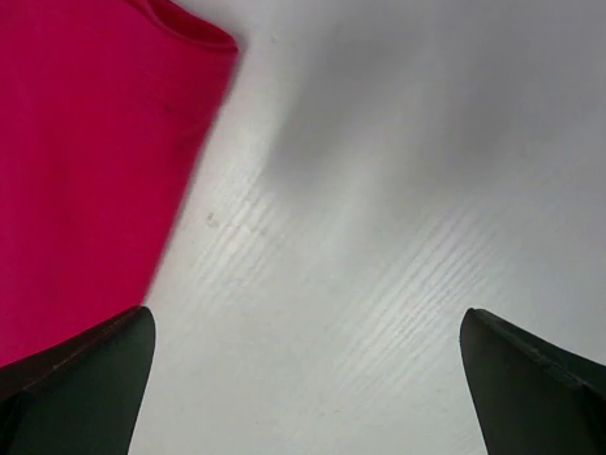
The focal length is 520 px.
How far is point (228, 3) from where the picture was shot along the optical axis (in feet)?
0.601

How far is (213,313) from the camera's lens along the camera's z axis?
0.232 meters

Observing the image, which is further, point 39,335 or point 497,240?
point 39,335

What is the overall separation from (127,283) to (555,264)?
0.597 ft

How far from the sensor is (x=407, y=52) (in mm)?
178

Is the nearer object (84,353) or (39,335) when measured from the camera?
(84,353)

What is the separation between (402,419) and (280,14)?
0.179m

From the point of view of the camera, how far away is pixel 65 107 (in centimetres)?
20.9

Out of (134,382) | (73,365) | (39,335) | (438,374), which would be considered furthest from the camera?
(39,335)

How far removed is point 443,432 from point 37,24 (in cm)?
24.3

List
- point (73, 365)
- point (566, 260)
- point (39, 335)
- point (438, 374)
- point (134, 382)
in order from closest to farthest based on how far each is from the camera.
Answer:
point (73, 365), point (134, 382), point (566, 260), point (438, 374), point (39, 335)

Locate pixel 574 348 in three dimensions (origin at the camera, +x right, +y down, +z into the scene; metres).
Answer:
(0.110, 0.049, 0.205)

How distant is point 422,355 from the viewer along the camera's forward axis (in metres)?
0.219

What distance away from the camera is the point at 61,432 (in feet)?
0.312

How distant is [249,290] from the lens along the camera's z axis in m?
0.224

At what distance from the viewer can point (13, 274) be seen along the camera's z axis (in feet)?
0.802

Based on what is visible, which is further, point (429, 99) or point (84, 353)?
point (429, 99)

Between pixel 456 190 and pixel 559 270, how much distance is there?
0.051 metres

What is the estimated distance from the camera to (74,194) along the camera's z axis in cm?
22.3

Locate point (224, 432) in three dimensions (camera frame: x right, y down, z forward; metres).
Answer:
(-0.040, 0.104, 0.257)

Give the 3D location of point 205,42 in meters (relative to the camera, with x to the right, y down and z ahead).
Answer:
(-0.035, -0.067, 0.189)

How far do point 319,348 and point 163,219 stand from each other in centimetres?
8.9

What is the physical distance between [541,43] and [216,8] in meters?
0.111
